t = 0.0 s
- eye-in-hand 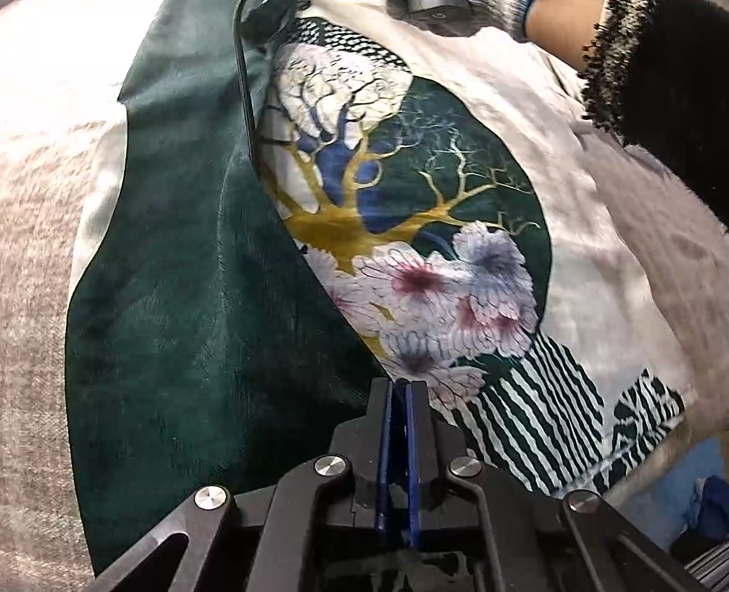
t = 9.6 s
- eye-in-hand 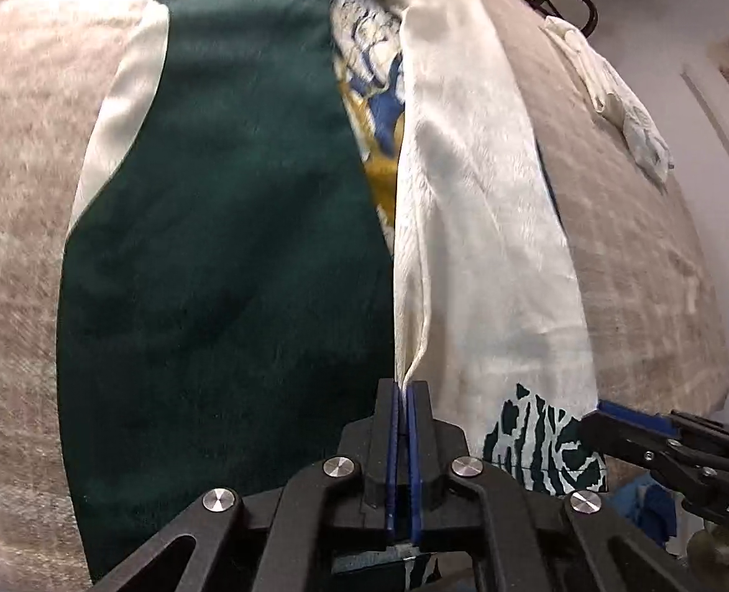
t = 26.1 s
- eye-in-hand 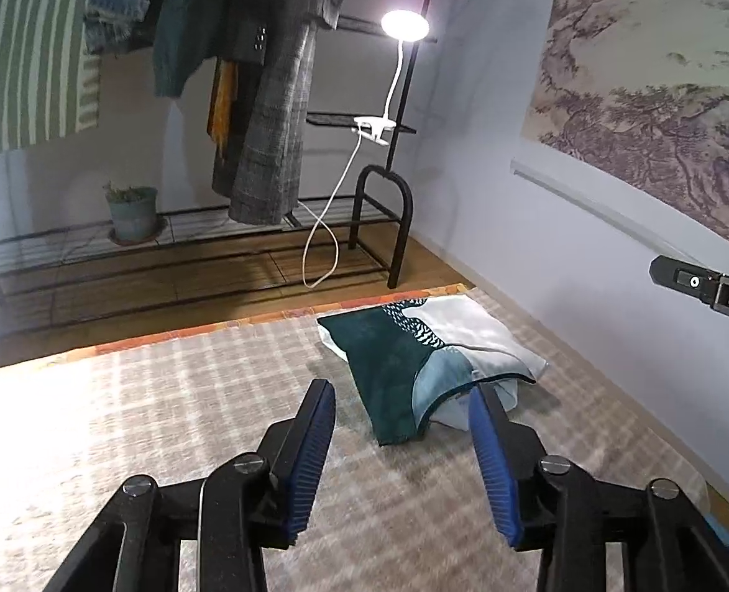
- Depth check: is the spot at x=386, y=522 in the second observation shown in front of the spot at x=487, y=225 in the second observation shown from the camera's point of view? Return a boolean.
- true
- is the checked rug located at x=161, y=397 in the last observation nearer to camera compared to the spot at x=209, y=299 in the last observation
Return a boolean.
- true
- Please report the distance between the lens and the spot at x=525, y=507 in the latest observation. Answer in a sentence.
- I'd estimate 6.6cm.
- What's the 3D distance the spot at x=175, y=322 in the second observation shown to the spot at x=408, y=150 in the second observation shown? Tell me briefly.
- Straight line: 12.6cm.
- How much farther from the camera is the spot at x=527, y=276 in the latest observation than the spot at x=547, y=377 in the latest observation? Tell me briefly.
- 67.5cm, approximately.
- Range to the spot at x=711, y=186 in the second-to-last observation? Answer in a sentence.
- It's 78.6cm away.
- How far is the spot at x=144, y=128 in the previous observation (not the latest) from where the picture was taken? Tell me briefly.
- 12.2cm or so.
